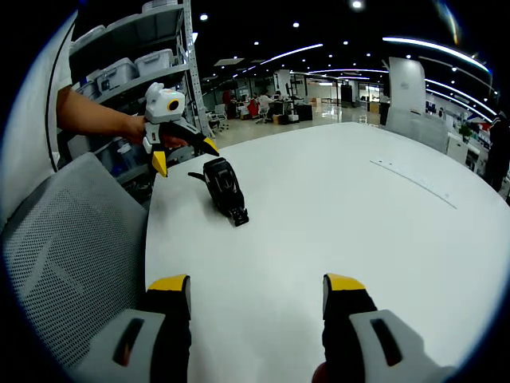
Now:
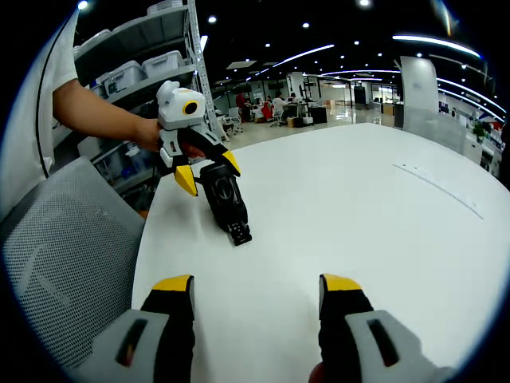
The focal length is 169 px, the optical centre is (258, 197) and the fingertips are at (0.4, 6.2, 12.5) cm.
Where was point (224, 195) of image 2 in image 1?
[227, 184]
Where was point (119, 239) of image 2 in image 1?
[127, 229]
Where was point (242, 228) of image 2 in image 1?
[240, 212]
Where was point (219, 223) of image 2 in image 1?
[220, 208]
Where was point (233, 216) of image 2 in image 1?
[232, 203]
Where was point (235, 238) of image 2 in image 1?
[236, 220]
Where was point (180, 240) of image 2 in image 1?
[186, 226]
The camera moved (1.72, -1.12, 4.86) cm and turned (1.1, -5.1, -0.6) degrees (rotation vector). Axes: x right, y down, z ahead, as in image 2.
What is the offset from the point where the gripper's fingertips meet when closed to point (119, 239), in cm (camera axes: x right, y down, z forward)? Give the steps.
Same point in image 1: (127, 229)
Lens distortion: too large to triangulate
Depth ≈ 20.6 cm
Right of the camera ≈ -23.6 cm
Down from the camera ≈ 7.2 cm
Offset = (right, down, depth) − fingertips = (-23.6, 7.2, 20.6) − (0.4, 6.2, 12.5) = (-24.0, 1.0, 8.1) cm
Between the fingers? no
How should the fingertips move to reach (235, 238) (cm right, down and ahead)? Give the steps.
Same point in image 1: (236, 220)
Lens distortion: small
Without the rotation = (236, 220) rotated by (-1.1, 5.1, 0.6) degrees = (251, 223)
Disparity in x = 251 − 235 = 16 px
Pixels from centre = 251 − 258 = -7 px
Depth = (focal length × move right − pixels from centre × move ahead) ÷ disparity = (169 × 1.72 − (-7) × 4.86) ÷ 16 = (290.68 − (-34.02)) ÷ 16 = 324.7 ÷ 16 = 20.3 cm
Right of the camera ≈ -2.9 cm
Down from the camera ≈ 5.1 cm
Offset = (right, down, depth) − fingertips = (-2.9, 5.1, 20.3) − (0.4, 6.2, 12.5) = (-3.3, -1.1, 7.8) cm
Between the fingers? no
